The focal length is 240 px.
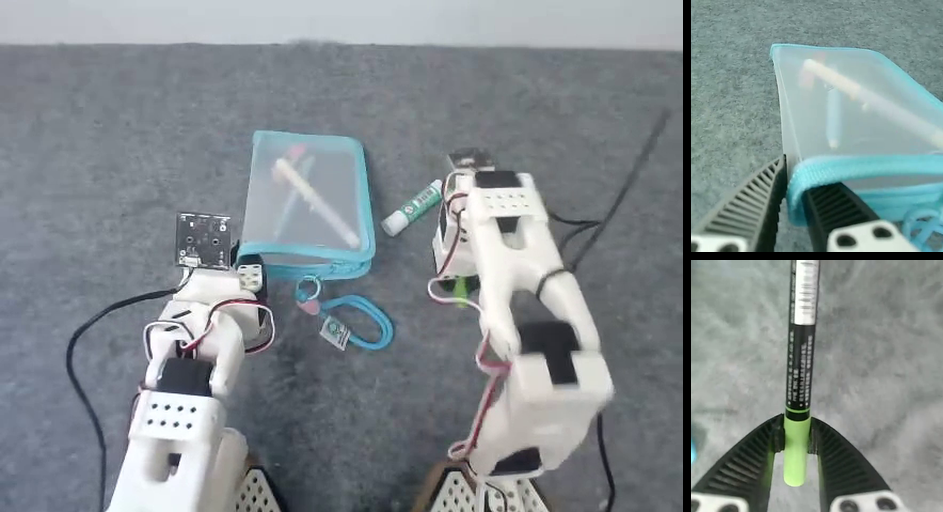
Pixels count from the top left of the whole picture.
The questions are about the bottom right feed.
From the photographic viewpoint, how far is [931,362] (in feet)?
0.436

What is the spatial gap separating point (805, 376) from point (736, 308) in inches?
2.05

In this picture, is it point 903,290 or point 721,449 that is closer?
point 903,290

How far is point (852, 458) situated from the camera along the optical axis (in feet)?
0.326

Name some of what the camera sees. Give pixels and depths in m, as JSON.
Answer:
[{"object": "marker", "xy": [801, 355], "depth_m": 0.100}]

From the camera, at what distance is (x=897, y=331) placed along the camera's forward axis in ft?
0.407

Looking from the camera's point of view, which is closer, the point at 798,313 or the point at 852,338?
the point at 798,313

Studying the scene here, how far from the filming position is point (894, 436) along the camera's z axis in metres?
0.159

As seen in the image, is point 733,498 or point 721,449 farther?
point 721,449

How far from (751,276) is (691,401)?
0.087 m

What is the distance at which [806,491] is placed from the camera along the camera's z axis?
7.41 inches

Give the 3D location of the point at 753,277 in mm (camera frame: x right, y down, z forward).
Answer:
(-30, -51, 112)

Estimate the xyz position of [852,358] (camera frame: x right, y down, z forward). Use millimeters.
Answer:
(20, -16, 132)

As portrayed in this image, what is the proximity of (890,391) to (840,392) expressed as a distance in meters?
0.030

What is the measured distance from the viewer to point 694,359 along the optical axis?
0.134m

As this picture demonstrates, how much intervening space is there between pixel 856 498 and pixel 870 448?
9.0cm

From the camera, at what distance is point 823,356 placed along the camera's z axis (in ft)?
0.432

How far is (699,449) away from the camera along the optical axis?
0.555 ft
